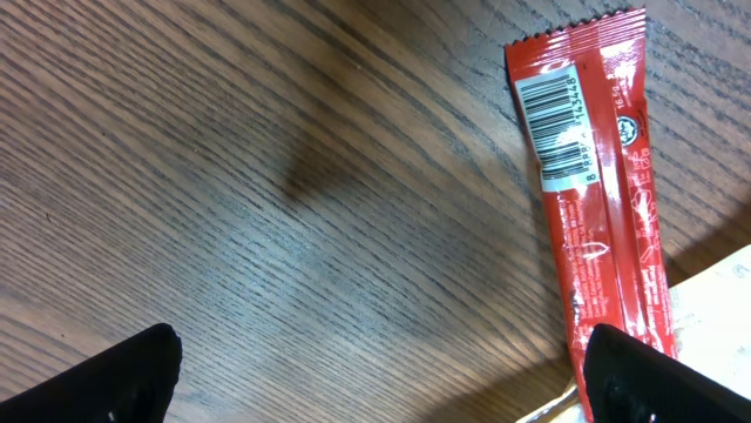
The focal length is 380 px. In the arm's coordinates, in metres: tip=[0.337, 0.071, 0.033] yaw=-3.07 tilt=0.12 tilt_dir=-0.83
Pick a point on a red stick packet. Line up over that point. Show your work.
Red stick packet: at (577, 68)
Where the gripper would land: (383, 268)
Error right in the picture ≈ 0.052 m
Error up in the picture ≈ 0.065 m
Picture right, in the arm's axes = (cos(yaw), sin(yaw)) = (cos(-3.07), sin(-3.07)) = (-0.997, -0.072)
Picture up, in the arm's axes = (-sin(yaw), cos(yaw)) = (0.072, -0.997)
Move = error right × picture right + error up × picture up = 0.052 × (-0.997, -0.072) + 0.065 × (0.072, -0.997) = (-0.047, -0.069) m
New position = tip + move = (0.337, 0.071) + (-0.047, -0.069) = (0.290, 0.002) m
Distance to move = √((-0.047)² + (-0.069)²) = 0.083 m
Lined up already (within 0.02 m)? 0.083 ≥ 0.02, so no
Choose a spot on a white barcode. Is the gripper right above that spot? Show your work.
White barcode: at (556, 118)
Where the gripper would land: (383, 268)
Error right in the picture ≈ 0.048 m
Error up in the picture ≈ 0.053 m
Picture right, in the arm's axes = (cos(yaw), sin(yaw)) = (cos(-3.07), sin(-3.07)) = (-0.997, -0.072)
Picture up, in the arm's axes = (-sin(yaw), cos(yaw)) = (0.072, -0.997)
Move = error right × picture right + error up × picture up = 0.048 × (-0.997, -0.072) + 0.053 × (0.072, -0.997) = (-0.044, -0.056) m
New position = tip + move = (0.337, 0.071) + (-0.044, -0.056) = (0.293, 0.015) m
Distance to move = √((-0.044)² + (-0.056)²) = 0.071 m
Lined up (within 0.02 m)? 0.071 ≥ 0.02, so no
